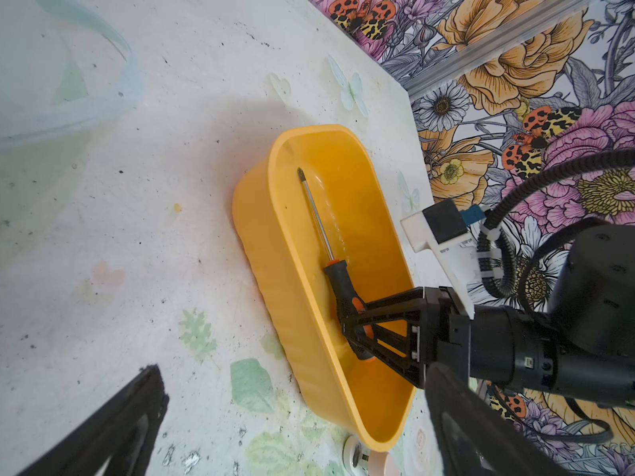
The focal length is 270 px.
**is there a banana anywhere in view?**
no, there's no banana in view.

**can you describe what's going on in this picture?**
a black robot gripper is reaching into a yellow container that has a screwdriver with a black and orange handle in it. the container sits on a pale surface with faded leaf and butterfly prints, and there's a bold floral pattern in the background.

**what's the gap in depth from the surface at 112,442 to the screwdriver seen at 320,222**
240 mm.

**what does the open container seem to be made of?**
smooth plastic

**how much farther is the surface at 418,23 compared to the surface at 163,286**
396 mm.

